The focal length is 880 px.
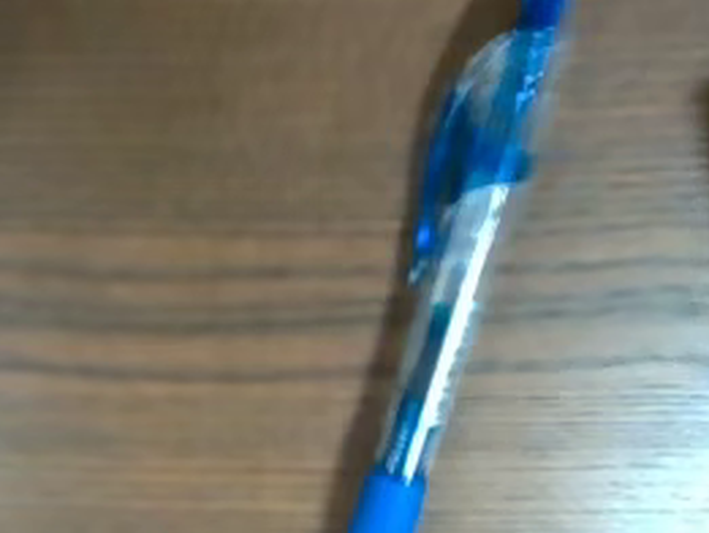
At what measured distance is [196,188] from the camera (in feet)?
0.512

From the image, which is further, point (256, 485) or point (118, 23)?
point (256, 485)

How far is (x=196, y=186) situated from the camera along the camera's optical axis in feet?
0.512

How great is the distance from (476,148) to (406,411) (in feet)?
0.167

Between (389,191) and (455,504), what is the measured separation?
6.4 cm

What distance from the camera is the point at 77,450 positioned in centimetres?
17.2

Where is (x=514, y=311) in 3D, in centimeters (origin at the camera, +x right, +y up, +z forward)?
(2.9, -0.8, 16.0)

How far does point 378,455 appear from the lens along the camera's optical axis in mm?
169

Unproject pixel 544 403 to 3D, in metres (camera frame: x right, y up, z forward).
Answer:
(0.036, -0.026, 0.165)

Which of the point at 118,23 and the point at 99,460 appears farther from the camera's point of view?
the point at 99,460

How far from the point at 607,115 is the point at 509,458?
6.6cm

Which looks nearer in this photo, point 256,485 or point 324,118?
point 324,118

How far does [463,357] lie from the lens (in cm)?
16.3

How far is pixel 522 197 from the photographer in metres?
0.154

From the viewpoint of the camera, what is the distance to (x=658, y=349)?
161mm

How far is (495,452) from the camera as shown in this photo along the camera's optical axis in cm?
16.9

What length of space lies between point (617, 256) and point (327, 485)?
0.070 m

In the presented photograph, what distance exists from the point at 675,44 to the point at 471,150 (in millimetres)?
37

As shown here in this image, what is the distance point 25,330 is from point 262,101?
6.3 cm

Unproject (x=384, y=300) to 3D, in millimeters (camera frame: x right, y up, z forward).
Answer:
(5, -6, 161)

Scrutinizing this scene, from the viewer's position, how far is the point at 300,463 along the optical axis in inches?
6.73
